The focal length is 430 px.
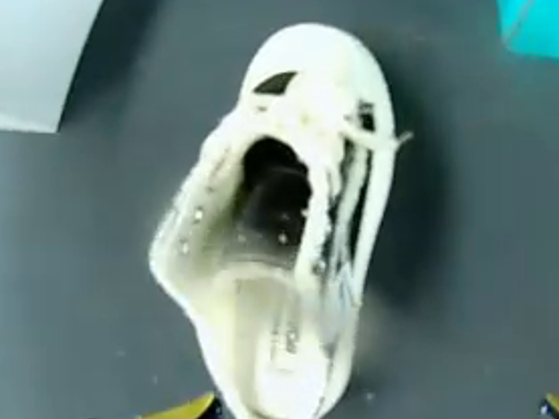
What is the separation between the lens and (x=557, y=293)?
0.235 metres

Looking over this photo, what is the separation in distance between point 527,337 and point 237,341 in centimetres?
19.1

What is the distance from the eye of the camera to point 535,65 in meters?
0.251

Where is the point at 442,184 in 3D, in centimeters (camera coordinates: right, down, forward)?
(10.5, -1.8, 26.5)

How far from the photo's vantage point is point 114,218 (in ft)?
1.113

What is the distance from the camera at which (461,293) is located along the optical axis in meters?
0.255

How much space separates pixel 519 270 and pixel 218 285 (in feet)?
0.623

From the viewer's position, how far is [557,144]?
24.3 cm

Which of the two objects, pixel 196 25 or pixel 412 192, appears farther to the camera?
pixel 196 25

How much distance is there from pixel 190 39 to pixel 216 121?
3.26 inches

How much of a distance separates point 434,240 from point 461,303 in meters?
0.045

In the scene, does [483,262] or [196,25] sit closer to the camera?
[483,262]

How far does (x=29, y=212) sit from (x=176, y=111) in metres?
0.190

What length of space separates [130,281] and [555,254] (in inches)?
12.52

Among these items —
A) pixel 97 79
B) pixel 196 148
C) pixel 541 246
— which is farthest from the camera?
pixel 97 79

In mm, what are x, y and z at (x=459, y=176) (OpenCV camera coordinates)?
(116, -24, 262)

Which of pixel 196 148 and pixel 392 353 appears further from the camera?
pixel 196 148

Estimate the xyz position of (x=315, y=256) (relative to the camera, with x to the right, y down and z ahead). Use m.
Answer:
(0.016, 0.021, 0.189)

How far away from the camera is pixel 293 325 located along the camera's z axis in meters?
0.259

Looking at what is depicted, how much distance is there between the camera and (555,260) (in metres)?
0.237

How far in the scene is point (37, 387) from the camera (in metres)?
0.364

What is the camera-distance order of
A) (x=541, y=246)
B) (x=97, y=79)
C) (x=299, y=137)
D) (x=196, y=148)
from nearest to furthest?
(x=299, y=137), (x=541, y=246), (x=196, y=148), (x=97, y=79)

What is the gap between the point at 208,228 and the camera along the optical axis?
22.8 cm
